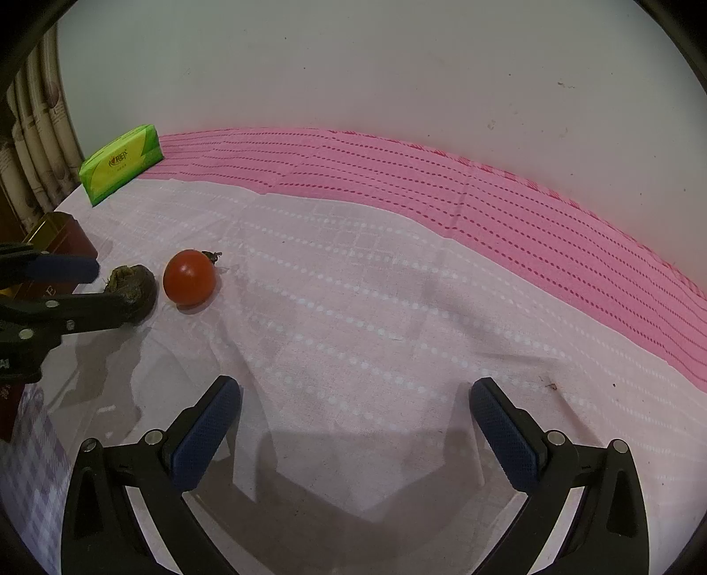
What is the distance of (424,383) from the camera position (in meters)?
0.12

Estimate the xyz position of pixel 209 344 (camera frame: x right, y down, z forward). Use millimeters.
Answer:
(-77, 23, 127)

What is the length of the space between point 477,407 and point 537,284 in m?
0.10

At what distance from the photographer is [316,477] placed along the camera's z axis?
0.09 metres

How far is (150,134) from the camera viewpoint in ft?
0.82

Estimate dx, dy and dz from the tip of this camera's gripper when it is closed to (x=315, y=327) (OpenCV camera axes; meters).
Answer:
(-0.022, -0.023, 0.004)

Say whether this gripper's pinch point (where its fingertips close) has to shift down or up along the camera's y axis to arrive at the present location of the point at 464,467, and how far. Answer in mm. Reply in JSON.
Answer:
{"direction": "down", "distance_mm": 34}

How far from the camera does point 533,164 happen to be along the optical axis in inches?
8.48

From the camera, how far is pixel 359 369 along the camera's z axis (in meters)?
0.12

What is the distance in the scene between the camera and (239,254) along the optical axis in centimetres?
16.3

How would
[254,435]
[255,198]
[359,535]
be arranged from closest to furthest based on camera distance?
[359,535]
[254,435]
[255,198]

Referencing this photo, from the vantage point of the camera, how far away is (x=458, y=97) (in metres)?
0.20

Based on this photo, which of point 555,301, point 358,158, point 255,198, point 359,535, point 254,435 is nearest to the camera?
point 359,535

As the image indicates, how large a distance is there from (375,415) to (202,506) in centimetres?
9.1

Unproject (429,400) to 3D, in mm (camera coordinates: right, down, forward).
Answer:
(32, 44, 112)

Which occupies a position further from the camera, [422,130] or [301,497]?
[422,130]

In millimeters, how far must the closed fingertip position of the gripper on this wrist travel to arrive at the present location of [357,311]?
32

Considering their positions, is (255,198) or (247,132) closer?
(255,198)

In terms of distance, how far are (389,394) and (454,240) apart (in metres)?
0.11

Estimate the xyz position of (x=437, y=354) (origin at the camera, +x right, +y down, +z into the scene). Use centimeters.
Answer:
(3.9, 2.5, 12.5)

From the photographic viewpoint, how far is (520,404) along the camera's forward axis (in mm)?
108

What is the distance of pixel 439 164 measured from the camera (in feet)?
0.77

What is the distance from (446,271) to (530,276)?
0.208 ft

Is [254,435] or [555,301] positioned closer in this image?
[254,435]

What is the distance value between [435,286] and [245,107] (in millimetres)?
365

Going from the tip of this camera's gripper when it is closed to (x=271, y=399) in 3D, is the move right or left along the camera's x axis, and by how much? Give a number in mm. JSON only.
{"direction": "left", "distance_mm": 39}

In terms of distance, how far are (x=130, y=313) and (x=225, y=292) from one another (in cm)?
6.5
